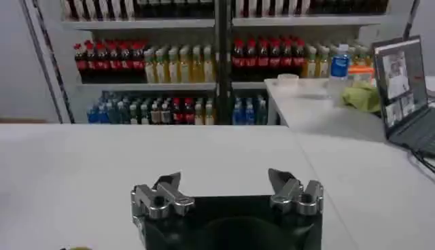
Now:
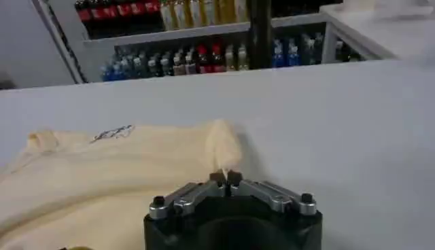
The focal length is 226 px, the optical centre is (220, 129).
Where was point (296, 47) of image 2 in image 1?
[251, 105]
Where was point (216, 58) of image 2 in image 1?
[187, 107]
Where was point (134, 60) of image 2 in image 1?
[118, 103]
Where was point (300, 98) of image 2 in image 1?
[218, 145]
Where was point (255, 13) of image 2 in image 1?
[220, 77]
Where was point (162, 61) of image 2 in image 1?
[141, 106]
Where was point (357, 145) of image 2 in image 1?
[235, 172]
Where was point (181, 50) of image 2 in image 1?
[159, 99]
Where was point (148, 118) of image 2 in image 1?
[123, 151]
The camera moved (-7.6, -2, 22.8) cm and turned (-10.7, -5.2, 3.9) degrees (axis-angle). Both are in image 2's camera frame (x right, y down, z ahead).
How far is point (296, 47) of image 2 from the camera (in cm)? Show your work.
In image 1: (251, 105)
Lens distortion: small
Corrected for the turn = (251, 105) rotated by (10.7, 5.2, -3.9) degrees = (271, 57)
Shift in x = 271 - 296 = -25 px
Pixels from centre = 271 - 220 = 51 px
Depth = (focal length · move right - pixels from centre · move ahead) / shift = (226 · (-7.6) - 51 · 22.8) / (-25) = (-1717.6 - 1162.8) / (-25) = -2880.4 / (-25) = 115.2 cm
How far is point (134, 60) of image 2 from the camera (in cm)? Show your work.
In image 1: (118, 103)
Lens distortion: small
Corrected for the turn = (118, 103) rotated by (10.7, 5.2, -3.9) degrees = (136, 67)
Shift in y = 67 - 60 = 7 px, too small to triangulate
Estimated depth ≈ 123.9 cm
